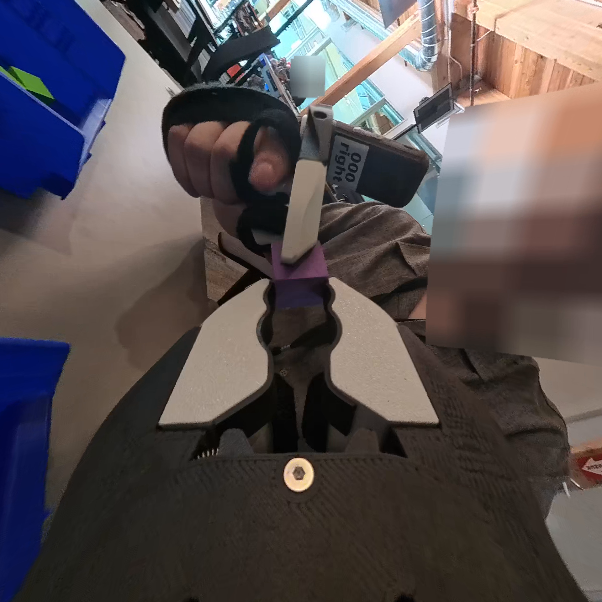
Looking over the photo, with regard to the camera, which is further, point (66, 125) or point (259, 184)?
point (66, 125)

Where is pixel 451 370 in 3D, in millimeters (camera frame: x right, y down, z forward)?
(186, 85, 311)

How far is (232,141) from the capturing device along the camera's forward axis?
163 mm

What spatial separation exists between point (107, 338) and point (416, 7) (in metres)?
5.450

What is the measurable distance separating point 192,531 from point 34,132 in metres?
0.284

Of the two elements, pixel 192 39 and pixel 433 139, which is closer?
pixel 192 39

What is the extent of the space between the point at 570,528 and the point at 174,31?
472.4 centimetres

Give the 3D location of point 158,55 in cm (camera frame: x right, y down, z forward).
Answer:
(-85.3, -146.9, 151.2)

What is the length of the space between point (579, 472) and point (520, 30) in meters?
3.832

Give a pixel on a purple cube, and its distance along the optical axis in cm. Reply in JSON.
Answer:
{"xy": [298, 275], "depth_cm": 11.7}

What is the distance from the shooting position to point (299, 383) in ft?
1.152

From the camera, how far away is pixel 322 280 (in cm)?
12.0

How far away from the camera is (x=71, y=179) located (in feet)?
0.722

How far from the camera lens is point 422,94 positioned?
4.083 metres

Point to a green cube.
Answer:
(29,84)

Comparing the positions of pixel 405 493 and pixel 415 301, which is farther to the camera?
pixel 415 301

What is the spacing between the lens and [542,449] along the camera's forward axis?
0.876 feet

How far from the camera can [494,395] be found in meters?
0.293

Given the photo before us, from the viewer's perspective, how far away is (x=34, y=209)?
238 mm
